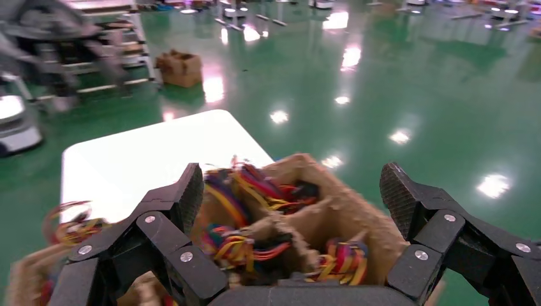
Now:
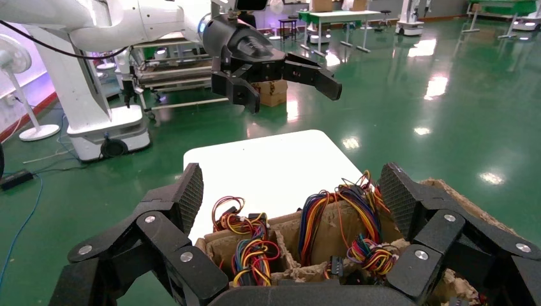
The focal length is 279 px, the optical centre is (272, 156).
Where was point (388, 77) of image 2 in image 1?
[305, 50]
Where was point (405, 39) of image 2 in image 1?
[319, 12]
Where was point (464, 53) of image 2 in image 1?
[372, 25]
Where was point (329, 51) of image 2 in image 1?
[247, 26]
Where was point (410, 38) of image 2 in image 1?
[323, 11]
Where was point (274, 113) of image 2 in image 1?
[190, 94]
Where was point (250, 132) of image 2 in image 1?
[166, 115]
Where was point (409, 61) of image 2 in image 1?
[324, 34]
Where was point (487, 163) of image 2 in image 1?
[394, 127]
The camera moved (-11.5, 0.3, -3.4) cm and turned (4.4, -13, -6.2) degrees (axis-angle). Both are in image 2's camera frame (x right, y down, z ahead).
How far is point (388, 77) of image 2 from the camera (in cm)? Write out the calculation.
In image 1: (305, 50)
Lens distortion: small
Without the rotation = (305, 50) rotated by (-4.4, 13, 6.2) degrees = (381, 76)
Shift in x = 381 - 388 = -7 px, too small to triangulate
Depth by eye ≈ 373.0 cm
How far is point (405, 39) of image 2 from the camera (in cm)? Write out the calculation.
In image 1: (319, 12)
Lens distortion: small
Without the rotation = (319, 12) rotated by (-4.4, 13, 6.2) degrees = (400, 38)
Shift in x = 400 - 405 = -5 px, too small to triangulate
Depth by eye ≈ 561.2 cm
